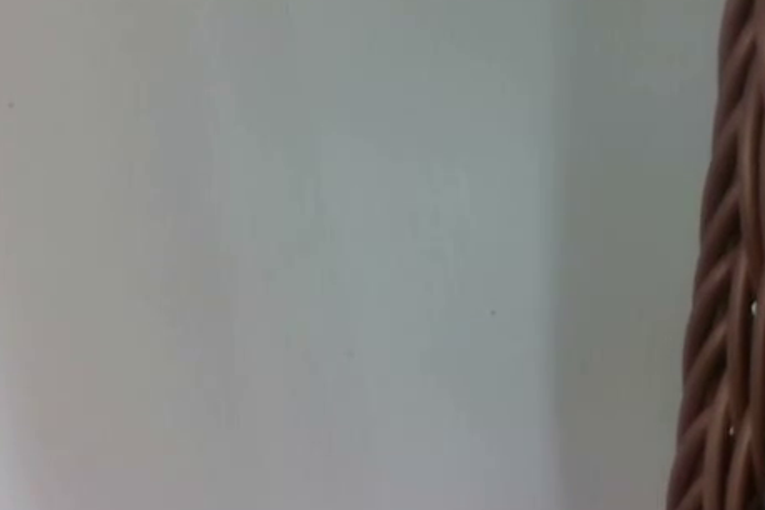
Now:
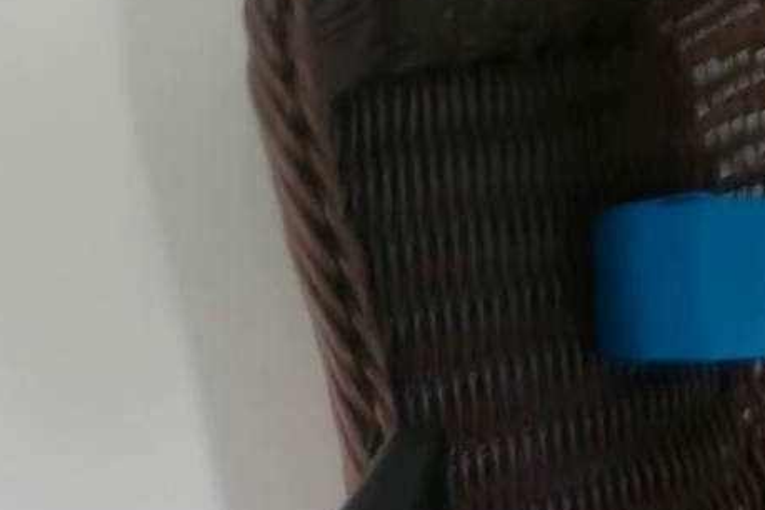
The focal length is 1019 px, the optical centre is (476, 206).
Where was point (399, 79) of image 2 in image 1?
out of view
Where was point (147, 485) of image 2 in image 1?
[84, 41]
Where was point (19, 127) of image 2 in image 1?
out of view
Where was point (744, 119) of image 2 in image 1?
out of view
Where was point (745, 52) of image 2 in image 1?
out of view
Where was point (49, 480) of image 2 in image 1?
out of view
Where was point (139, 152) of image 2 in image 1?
out of view
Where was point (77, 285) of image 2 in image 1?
out of view
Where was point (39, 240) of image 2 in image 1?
out of view
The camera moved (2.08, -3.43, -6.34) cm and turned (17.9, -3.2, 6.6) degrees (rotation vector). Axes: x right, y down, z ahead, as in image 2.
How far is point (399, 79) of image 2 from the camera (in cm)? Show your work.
Match in image 1: out of view, so can't triangulate
Depth by eye ≈ 33.2 cm
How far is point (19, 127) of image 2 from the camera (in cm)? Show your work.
Match in image 1: out of view, so can't triangulate
Depth by eye ≈ 28.9 cm
